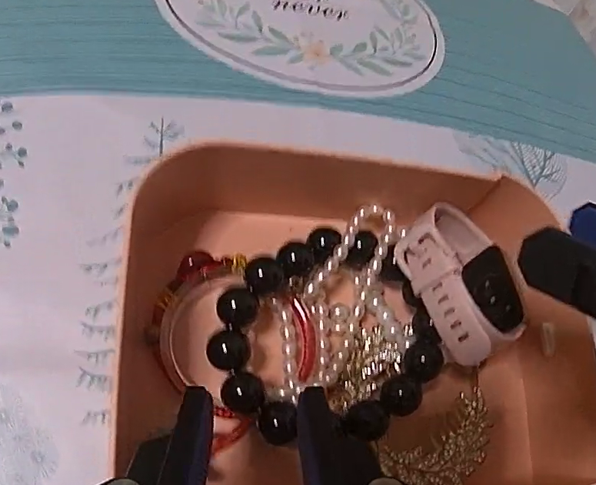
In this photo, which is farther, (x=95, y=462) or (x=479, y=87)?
(x=479, y=87)

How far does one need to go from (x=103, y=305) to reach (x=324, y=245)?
0.089m

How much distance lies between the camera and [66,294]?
0.550 ft

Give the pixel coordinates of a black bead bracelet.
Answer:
(251, 281)

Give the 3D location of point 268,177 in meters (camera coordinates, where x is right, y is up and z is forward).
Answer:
(-0.011, 0.025, 0.181)

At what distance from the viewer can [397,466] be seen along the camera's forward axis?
15.5 cm

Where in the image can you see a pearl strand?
[364, 242]

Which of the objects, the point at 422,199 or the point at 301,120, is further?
the point at 301,120

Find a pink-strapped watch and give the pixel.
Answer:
(455, 287)

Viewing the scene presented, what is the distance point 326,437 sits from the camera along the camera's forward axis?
97 mm

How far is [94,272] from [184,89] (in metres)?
0.108

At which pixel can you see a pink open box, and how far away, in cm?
(148,281), 16.3 cm

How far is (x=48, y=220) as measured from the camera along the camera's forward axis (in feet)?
0.588

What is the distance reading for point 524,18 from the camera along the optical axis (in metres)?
0.396

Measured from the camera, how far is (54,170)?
0.624 ft

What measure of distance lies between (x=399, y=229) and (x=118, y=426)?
134 mm

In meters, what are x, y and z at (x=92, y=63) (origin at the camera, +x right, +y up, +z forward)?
(-0.108, 0.098, 0.224)

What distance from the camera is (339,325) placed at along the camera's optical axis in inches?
7.14

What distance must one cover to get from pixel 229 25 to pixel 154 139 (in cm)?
10.3

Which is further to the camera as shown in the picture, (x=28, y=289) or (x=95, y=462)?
(x=28, y=289)

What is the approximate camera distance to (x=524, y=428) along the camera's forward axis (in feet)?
0.623
